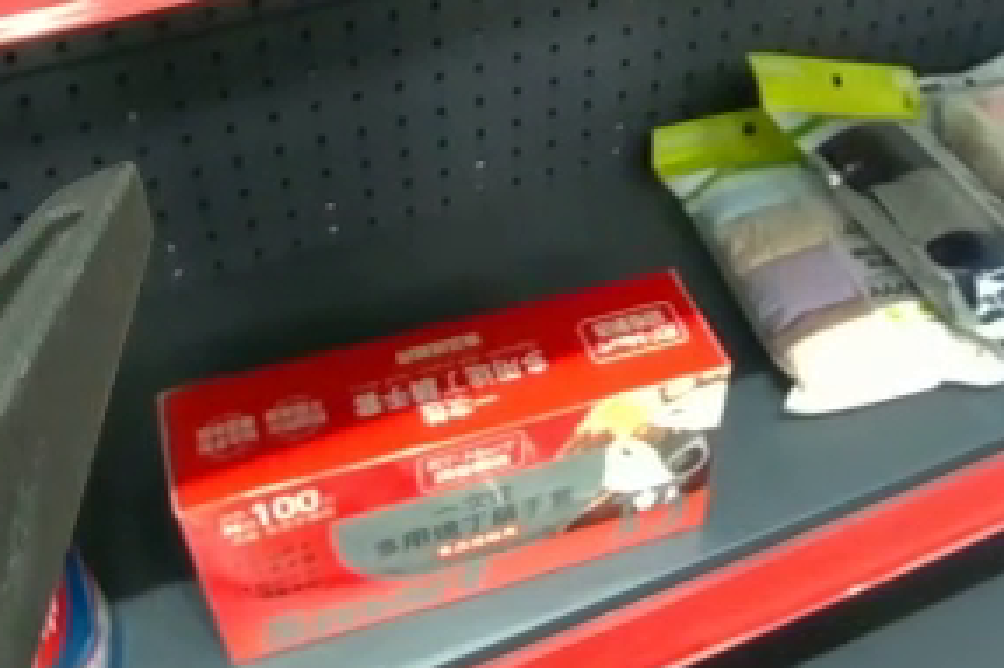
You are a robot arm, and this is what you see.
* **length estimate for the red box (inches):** 9
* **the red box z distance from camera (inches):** 19
